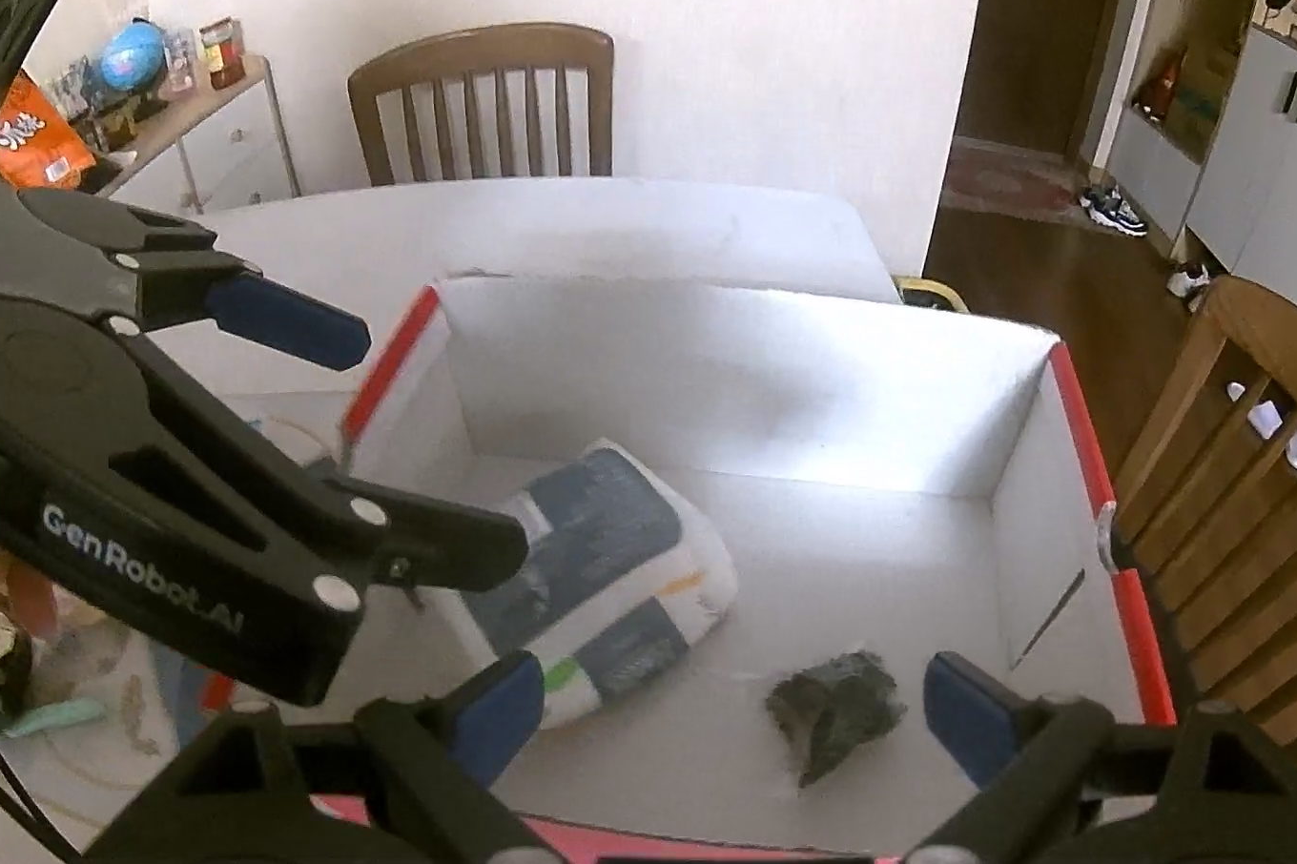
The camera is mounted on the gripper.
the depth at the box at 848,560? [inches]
12.4 inches
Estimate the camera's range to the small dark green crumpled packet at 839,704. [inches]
9.7 inches
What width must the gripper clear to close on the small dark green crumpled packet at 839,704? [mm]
46 millimetres
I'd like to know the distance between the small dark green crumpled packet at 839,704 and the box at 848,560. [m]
0.085 metres
